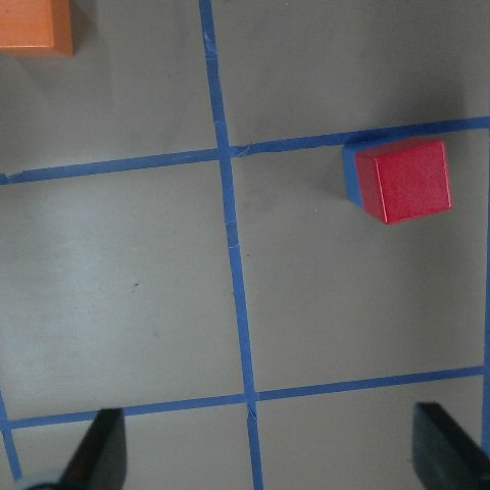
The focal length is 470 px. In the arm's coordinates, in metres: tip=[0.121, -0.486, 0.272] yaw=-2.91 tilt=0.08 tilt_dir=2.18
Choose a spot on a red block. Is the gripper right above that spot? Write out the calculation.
Red block: pixel (402, 174)
Where the gripper would land: (237, 256)
Error right in the image: about 0.110 m
Error up in the image: about 0.074 m
Image right, in the arm's axes = (cos(yaw), sin(yaw)) = (cos(-2.91), sin(-2.91)) = (-0.973, -0.230)
Image up, in the arm's axes = (-sin(yaw), cos(yaw)) = (0.230, -0.973)
Move = error right * image right + error up * image up = 0.110 * (-0.973, -0.230) + 0.074 * (0.230, -0.973) = (-0.090, -0.097) m
New position = tip + move = (0.121, -0.486) + (-0.090, -0.097) = (0.031, -0.583) m
Length of the move = sqrt((-0.090)^2 + (-0.097)^2) = 0.132 m
Lined up (within 0.02 m)? 0.132 >= 0.02, so no
